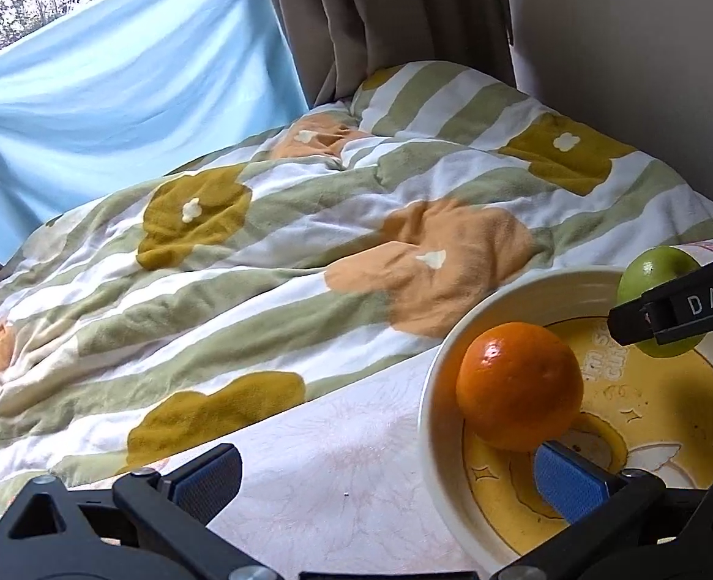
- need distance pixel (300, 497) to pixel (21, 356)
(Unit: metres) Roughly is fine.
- approx. 0.78 metres
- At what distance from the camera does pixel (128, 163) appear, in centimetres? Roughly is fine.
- approx. 125 centimetres
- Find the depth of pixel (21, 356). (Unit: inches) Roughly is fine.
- approx. 28 inches
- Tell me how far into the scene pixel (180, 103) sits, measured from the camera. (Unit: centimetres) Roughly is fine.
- approx. 122 centimetres
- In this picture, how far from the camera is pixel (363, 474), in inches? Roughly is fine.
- approx. 9 inches
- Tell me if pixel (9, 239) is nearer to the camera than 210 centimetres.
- yes
